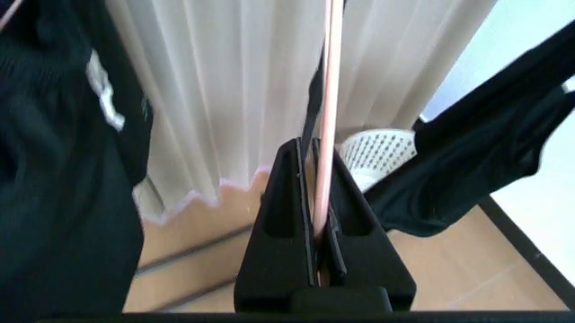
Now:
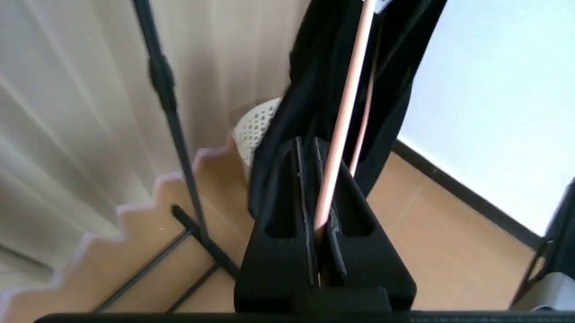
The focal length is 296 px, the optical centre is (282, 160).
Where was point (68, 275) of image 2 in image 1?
[170, 218]
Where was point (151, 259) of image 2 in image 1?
[232, 230]
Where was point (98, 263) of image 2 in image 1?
[193, 217]
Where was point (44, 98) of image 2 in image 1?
[217, 78]
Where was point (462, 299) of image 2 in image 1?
out of view
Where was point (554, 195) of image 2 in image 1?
out of view
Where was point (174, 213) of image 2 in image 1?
[262, 200]
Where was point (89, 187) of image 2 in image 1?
[212, 154]
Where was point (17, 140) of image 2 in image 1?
[189, 103]
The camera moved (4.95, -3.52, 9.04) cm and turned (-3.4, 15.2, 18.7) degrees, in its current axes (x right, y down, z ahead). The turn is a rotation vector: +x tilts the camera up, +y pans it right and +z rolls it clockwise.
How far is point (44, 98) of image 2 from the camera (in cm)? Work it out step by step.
In image 1: (217, 78)
Lens distortion: small
Without the rotation = (217, 78) rotated by (3.4, -15.2, -18.7) degrees = (96, 91)
Shift in x = 96 - 44 = 52 px
Pixels from centre = 96 - 282 = -186 px
Depth = (focal length × move right - pixels from centre × move ahead) / shift = (296 × 4.95 - (-186) × 9.04) / 52 = (1465.2 - (-1681.44)) / 52 = 3146.64 / 52 = 60.5 cm
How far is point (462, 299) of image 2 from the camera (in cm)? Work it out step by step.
In image 1: out of view, so can't triangulate
Depth by eye ≈ 112.1 cm
